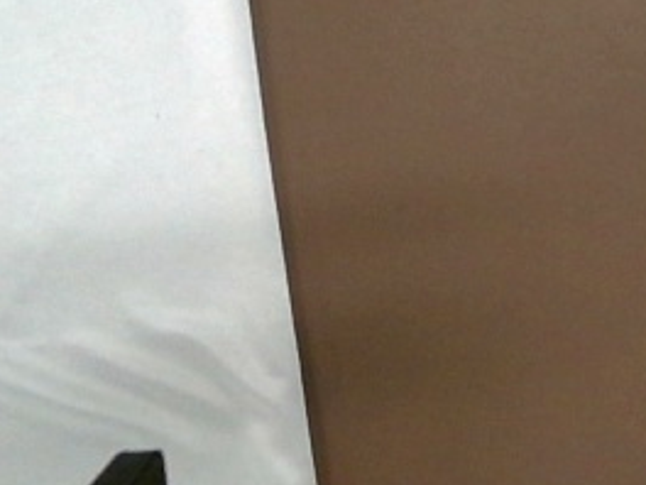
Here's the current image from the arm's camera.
Determine whether pixel (380, 327) is located at a distance greater than 0.28 meters from the camera.
Yes.
Give the 3D distance separating pixel (500, 407) and pixel (500, 123). (Unit: m)
0.17 meters.
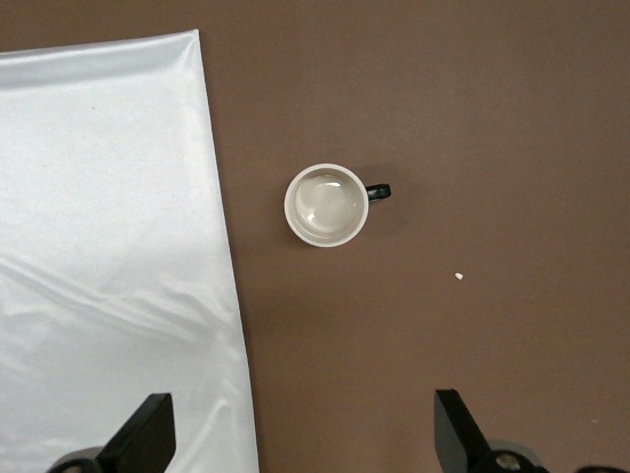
Determine whether pixel (1, 50) is located at a distance greater than 1 meter from the camera.
No.
Give the 3D distance separating pixel (202, 325) and pixel (130, 306). (Unit: m)
0.10 meters.
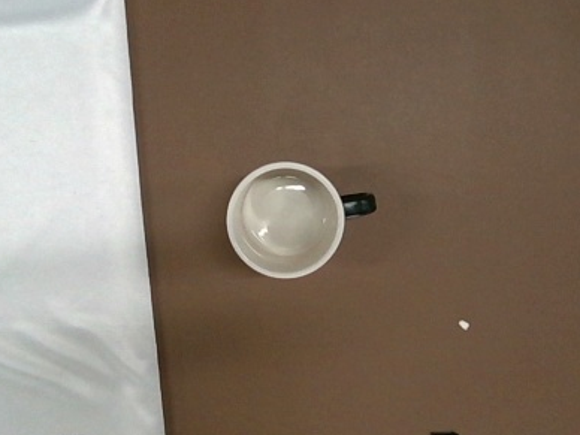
Determine whether pixel (525, 296) is located at a distance greater than 0.34 meters from the camera.
Yes.
Give the 3D distance separating pixel (15, 286) and pixel (398, 353). (Unit: m)
0.38 meters.
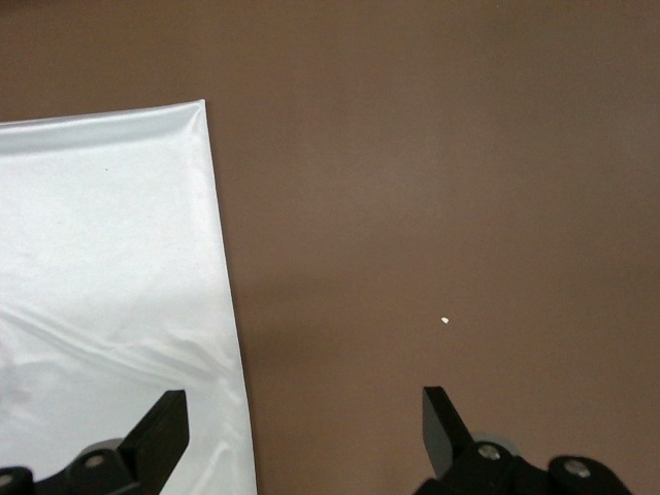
Determine whether pixel (118, 283) is located at a distance greater than 1 meter from the camera.
No.
Give the 3D distance separating pixel (116, 103) and pixel (399, 163). (Unit: m)
0.41 meters.
